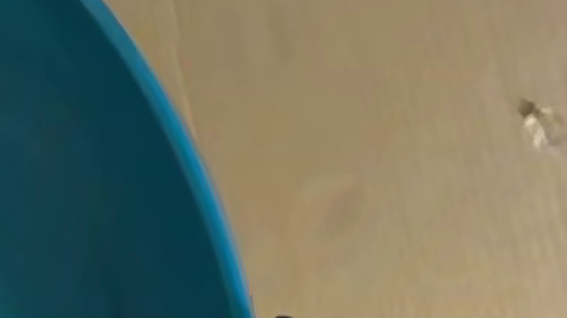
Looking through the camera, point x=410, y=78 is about 12.1 in away.
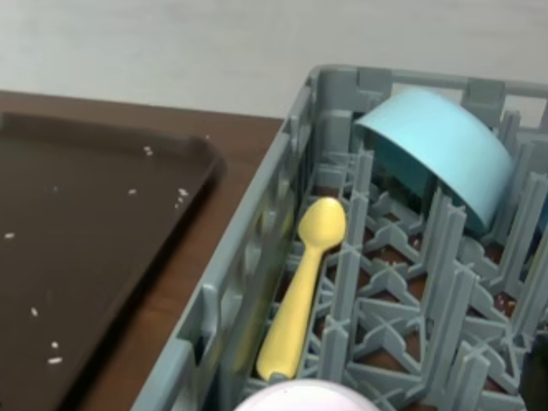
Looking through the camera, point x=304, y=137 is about 16.4 in away.
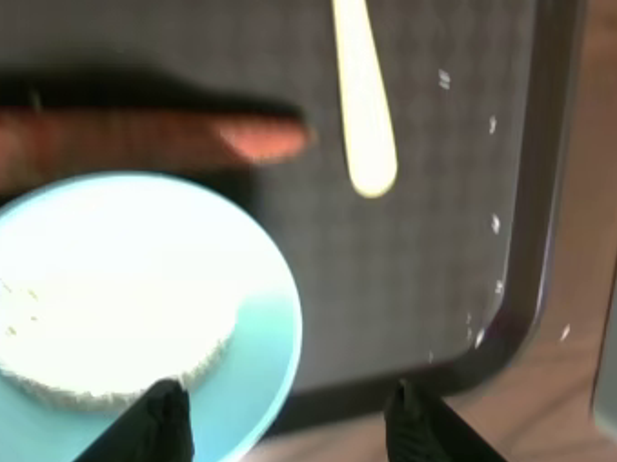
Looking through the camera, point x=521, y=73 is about 10.5 in away.
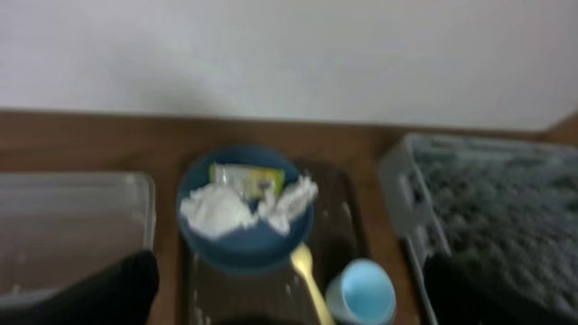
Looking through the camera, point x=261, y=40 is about 16.8 in away.
